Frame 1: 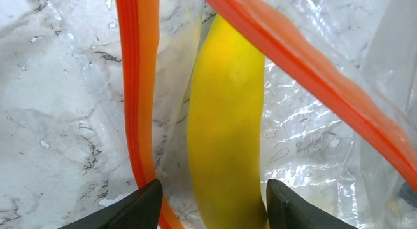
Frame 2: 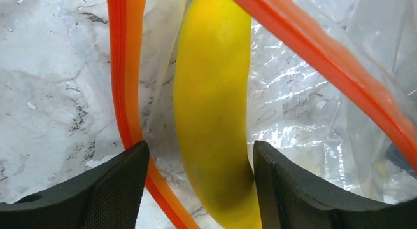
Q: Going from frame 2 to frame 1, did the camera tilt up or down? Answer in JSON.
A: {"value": "up"}
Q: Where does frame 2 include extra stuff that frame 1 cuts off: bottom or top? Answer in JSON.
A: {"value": "bottom"}
